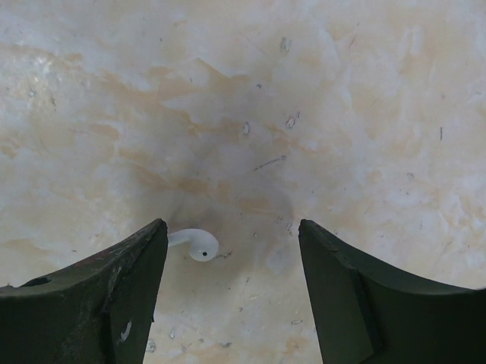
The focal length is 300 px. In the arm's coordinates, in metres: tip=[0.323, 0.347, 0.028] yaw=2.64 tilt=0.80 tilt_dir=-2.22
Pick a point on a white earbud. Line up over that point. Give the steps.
White earbud: pixel (199, 245)
Going straight down, the gripper lands at: (232, 220)
Error right in the picture ≈ -0.018 m
Error up in the picture ≈ -0.013 m
Picture right, in the arm's axes = (cos(yaw), sin(yaw)) = (cos(2.64), sin(2.64)) = (-0.877, 0.481)
Picture up, in the arm's axes = (-sin(yaw), cos(yaw)) = (-0.481, -0.877)
Move = error right * picture right + error up * picture up = -0.018 * (-0.877, 0.481) + (-0.013) * (-0.481, -0.877) = (0.022, 0.003) m
New position = tip + move = (0.323, 0.347) + (0.022, 0.003) = (0.345, 0.350) m
Length of the move = sqrt(0.022^2 + 0.003^2) = 0.022 m
Lined up before the move (within 0.02 m)? 0.022 >= 0.02, so no
